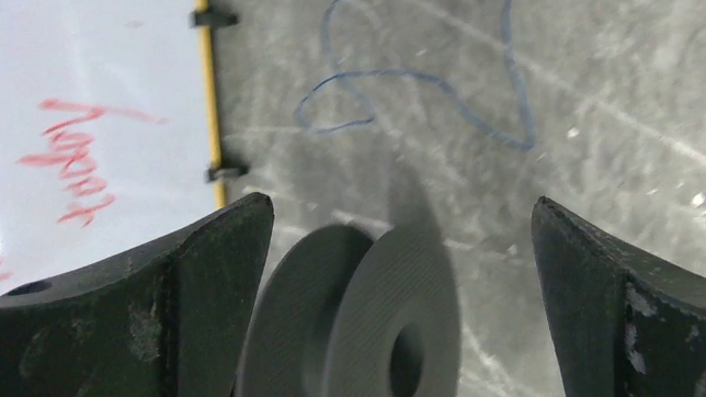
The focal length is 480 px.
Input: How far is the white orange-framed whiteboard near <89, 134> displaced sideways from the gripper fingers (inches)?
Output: 11.2 in left
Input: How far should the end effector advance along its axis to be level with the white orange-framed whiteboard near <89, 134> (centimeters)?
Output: 18.5 cm
